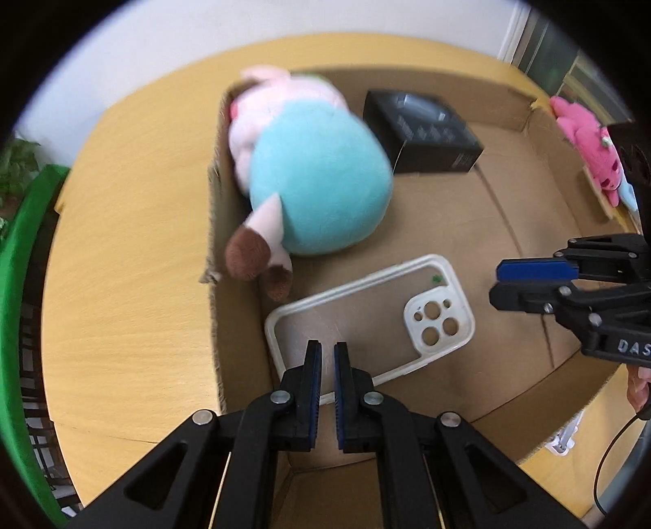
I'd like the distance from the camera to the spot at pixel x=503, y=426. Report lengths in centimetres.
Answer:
Approx. 14.6 centimetres
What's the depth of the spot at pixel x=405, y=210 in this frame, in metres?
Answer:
Approx. 0.217 metres
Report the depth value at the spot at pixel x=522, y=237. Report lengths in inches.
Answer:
Approx. 8.3 inches
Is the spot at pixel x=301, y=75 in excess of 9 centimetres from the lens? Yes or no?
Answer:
Yes
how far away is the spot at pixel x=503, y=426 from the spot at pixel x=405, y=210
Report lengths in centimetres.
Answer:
Approx. 21.5 centimetres
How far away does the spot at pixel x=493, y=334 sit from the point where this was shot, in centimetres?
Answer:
Approx. 18.3 centimetres
